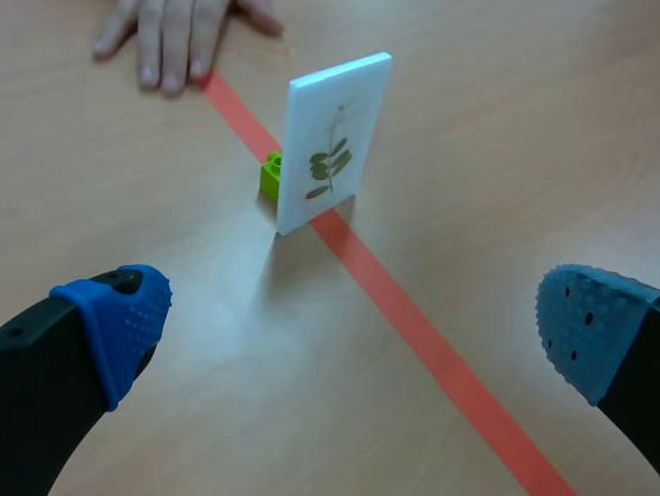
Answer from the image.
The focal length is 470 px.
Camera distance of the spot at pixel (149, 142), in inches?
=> 10.8
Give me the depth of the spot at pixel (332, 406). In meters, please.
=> 0.211
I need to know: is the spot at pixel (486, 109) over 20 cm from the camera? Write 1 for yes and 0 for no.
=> 1
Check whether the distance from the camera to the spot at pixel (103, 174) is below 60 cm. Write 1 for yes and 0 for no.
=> 1
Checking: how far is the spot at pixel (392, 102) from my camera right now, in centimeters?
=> 34.0
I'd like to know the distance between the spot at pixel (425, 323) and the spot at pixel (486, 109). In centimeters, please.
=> 19.5
